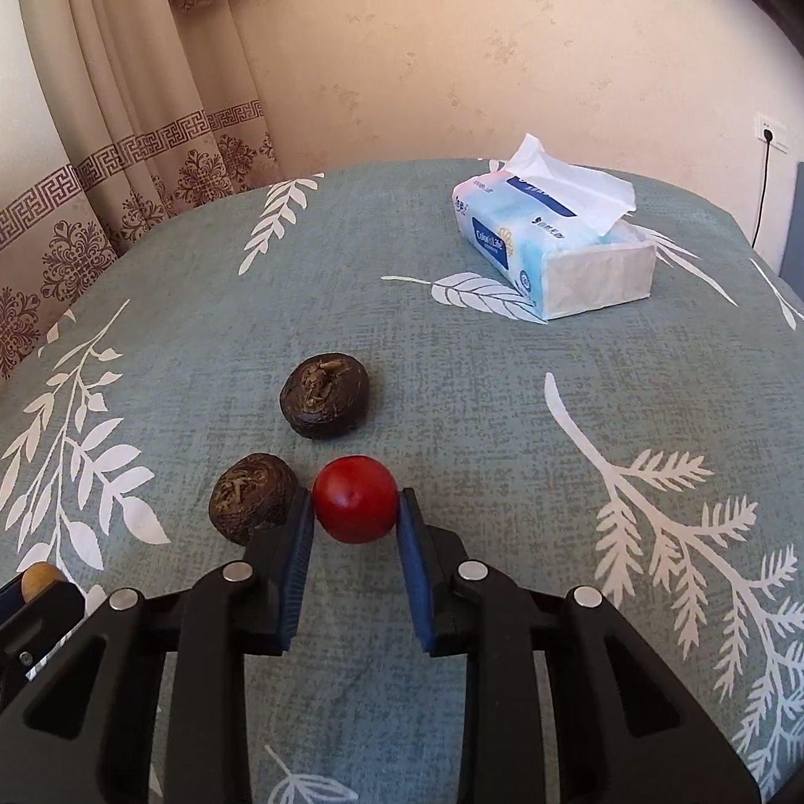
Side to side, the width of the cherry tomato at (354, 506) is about 3 centimetres.
